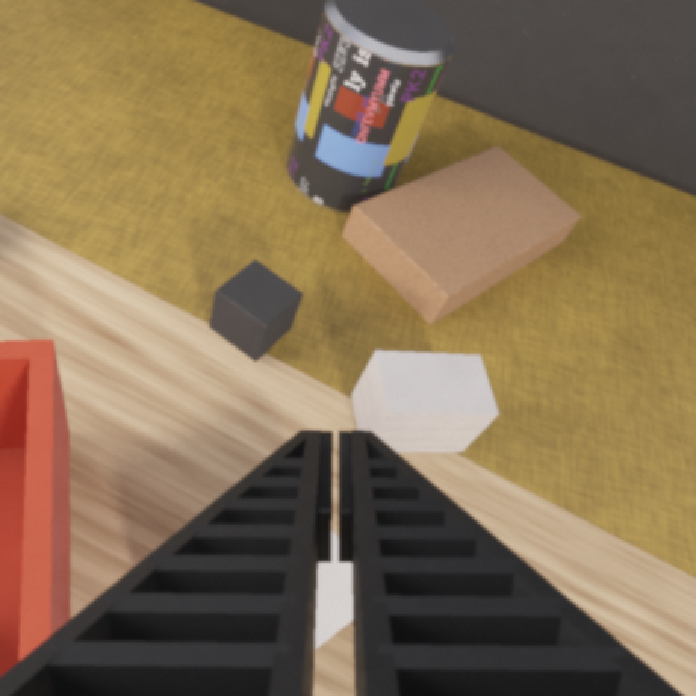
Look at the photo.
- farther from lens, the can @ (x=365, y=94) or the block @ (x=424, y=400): the can
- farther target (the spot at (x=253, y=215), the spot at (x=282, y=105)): the spot at (x=282, y=105)
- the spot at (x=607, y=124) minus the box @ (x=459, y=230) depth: 198 millimeters
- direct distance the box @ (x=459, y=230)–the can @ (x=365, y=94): 99 millimeters
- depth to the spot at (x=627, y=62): 531 millimeters
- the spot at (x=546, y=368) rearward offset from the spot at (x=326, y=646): 127 millimeters
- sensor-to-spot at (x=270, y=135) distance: 422 millimeters
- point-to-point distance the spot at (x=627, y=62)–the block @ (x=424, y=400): 423 millimeters
